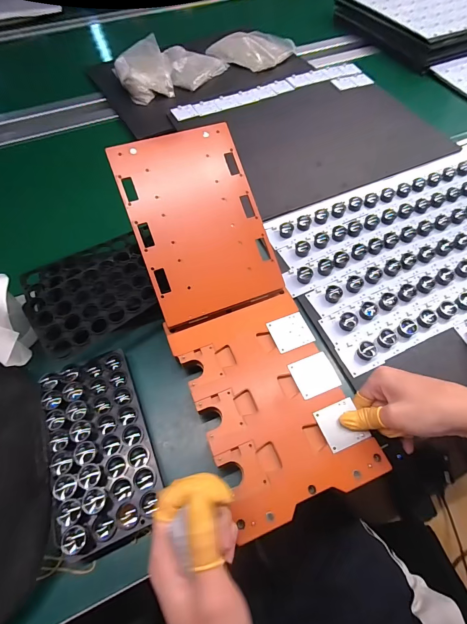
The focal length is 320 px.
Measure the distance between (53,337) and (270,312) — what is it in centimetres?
26.4

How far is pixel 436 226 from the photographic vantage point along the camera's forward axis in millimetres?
519

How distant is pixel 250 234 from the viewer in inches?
16.52

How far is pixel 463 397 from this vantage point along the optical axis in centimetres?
29.3

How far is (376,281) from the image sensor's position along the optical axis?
471 millimetres

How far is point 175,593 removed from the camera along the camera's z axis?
212mm

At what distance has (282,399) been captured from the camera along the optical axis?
36.6 cm

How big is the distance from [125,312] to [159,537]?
245 millimetres

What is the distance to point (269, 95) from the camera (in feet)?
2.378

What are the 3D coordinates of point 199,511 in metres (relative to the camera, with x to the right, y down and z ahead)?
(-0.024, 0.138, 0.224)

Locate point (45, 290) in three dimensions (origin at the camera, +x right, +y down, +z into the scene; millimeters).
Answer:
(-244, -27, 421)

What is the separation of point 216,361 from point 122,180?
9.82 inches

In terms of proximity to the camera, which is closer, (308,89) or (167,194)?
(167,194)

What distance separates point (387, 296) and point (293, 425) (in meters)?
0.233

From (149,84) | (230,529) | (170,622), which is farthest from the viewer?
(149,84)

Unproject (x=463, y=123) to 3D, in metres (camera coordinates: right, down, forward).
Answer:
(0.528, -0.432, 0.744)

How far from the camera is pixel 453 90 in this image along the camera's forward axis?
2.447ft

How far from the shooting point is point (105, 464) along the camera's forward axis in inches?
13.41

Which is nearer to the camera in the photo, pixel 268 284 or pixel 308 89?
pixel 268 284

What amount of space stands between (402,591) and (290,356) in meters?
0.338

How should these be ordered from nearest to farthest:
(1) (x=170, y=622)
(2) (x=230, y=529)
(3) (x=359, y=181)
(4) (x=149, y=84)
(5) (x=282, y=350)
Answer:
(1) (x=170, y=622), (2) (x=230, y=529), (5) (x=282, y=350), (3) (x=359, y=181), (4) (x=149, y=84)

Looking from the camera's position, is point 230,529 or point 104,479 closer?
point 230,529

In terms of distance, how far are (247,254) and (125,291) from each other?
0.533 ft
